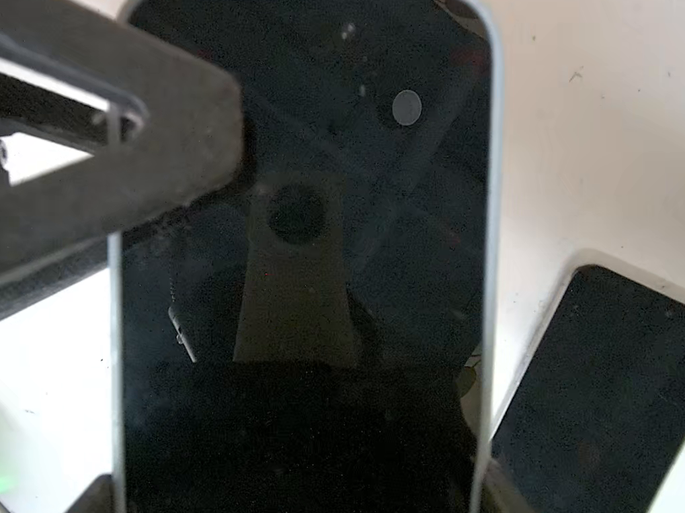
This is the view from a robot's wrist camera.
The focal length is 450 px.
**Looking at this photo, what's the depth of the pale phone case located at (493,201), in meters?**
It's roughly 0.089 m from the lens.

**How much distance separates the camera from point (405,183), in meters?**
Roughly 0.086 m.

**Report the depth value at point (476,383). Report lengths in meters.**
The depth is 0.091 m.

